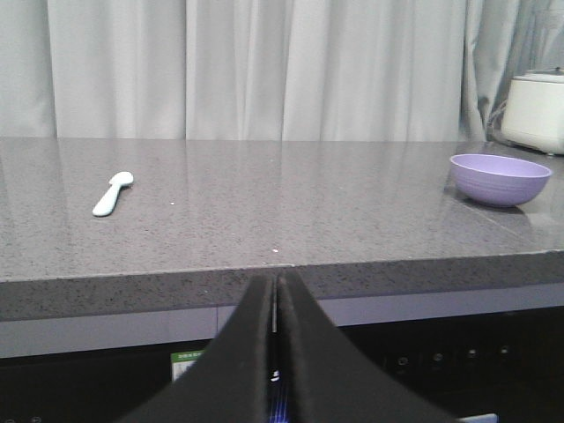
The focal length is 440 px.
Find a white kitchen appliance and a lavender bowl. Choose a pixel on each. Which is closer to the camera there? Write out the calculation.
White kitchen appliance: pixel (533, 118), depth: about 102.9 cm
Lavender bowl: pixel (498, 181), depth: about 59.8 cm
Comparison: 59.8 < 102.9
Closer: lavender bowl
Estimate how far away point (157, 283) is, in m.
0.417
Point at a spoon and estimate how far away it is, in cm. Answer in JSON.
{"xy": [122, 180], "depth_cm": 64.7}
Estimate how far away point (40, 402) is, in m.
0.439
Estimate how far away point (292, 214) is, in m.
0.577
